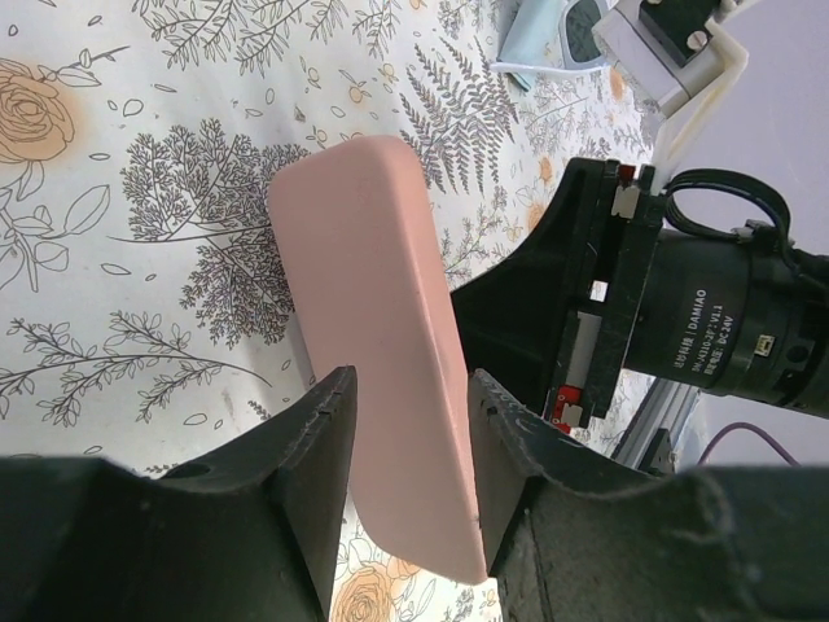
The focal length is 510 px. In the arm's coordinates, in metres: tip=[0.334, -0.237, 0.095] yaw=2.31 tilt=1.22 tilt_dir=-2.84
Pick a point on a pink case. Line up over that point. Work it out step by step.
Pink case: pixel (350, 206)
Where the gripper would land: (254, 382)
Gap right in the image ≈ -0.010 m, ignoring height (the point only appears right of the landing spot because of the viewpoint)
Gap up in the image ≈ 0.055 m
Image right, in the arm's axes = (cos(yaw), sin(yaw)) = (cos(2.31), sin(2.31)) = (-0.674, 0.739)
Image up, in the arm's axes = (-sin(yaw), cos(yaw)) = (-0.739, -0.674)
Move = gap right × image right + gap up × image up = -0.010 × (-0.674, 0.739) + 0.055 × (-0.739, -0.674) = (-0.034, -0.044) m
New position = tip + move = (0.334, -0.237) + (-0.034, -0.044) = (0.300, -0.281) m
Distance to move = √((-0.034)² + (-0.044)²) = 0.056 m
Lined up to begin with (within 0.02 m)? 0.056 ≥ 0.02, so no
